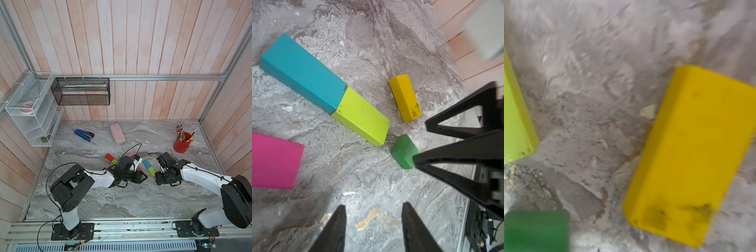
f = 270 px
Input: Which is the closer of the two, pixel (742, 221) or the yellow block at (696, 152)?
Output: the yellow block at (696, 152)
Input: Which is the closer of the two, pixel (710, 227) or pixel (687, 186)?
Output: pixel (687, 186)
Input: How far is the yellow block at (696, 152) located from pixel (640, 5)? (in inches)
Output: ~2.3 in
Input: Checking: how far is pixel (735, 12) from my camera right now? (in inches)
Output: It's 4.7 in away.
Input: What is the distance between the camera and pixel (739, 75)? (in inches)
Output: Close to 4.9 in.
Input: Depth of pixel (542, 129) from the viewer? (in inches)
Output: It's 4.4 in away.
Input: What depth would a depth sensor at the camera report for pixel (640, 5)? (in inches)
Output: I'd estimate 4.4 in.
